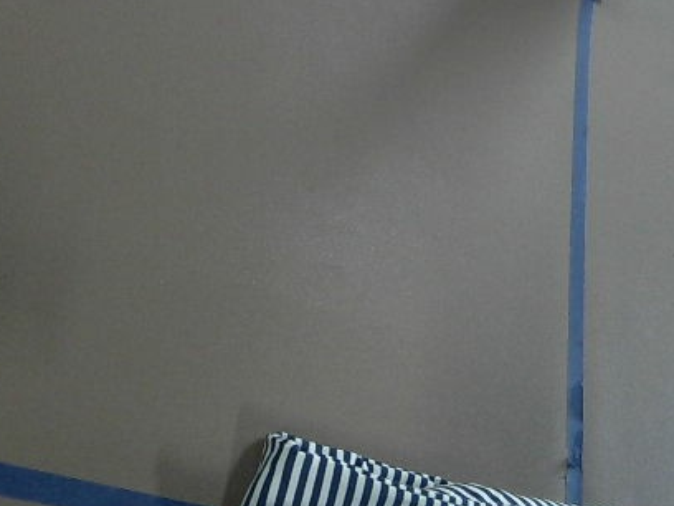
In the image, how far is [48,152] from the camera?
295 millimetres

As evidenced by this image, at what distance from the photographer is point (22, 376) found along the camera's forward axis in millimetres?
270

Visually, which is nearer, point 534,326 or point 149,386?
point 149,386

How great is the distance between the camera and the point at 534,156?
0.417 meters

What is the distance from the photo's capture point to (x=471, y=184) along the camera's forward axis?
391 millimetres

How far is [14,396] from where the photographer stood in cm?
26.7

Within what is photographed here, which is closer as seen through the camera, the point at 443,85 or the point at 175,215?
the point at 175,215

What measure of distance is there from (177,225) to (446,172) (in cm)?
14.4

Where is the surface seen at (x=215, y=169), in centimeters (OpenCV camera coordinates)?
(-5.2, -3.6, 32.5)

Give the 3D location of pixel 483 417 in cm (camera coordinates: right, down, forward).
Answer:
(6.6, 7.4, 35.5)

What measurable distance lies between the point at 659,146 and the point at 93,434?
0.367 m

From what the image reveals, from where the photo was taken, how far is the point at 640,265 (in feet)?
1.417

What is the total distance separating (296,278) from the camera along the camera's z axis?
1.077 ft

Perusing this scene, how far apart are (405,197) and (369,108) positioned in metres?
0.048

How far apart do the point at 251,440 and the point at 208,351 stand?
0.038 m

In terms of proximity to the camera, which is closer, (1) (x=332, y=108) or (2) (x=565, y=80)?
(1) (x=332, y=108)

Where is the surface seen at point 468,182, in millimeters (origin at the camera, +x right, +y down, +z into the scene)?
(66, -36, 390)

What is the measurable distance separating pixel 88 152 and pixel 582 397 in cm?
25.9

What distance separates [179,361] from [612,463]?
22.1cm

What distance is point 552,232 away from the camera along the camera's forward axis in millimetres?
407

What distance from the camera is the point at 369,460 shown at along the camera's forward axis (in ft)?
1.058

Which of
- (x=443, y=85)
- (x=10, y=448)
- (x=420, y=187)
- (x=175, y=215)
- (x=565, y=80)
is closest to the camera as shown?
(x=10, y=448)

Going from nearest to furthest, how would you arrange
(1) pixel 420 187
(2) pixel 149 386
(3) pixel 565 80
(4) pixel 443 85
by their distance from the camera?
(2) pixel 149 386
(1) pixel 420 187
(4) pixel 443 85
(3) pixel 565 80
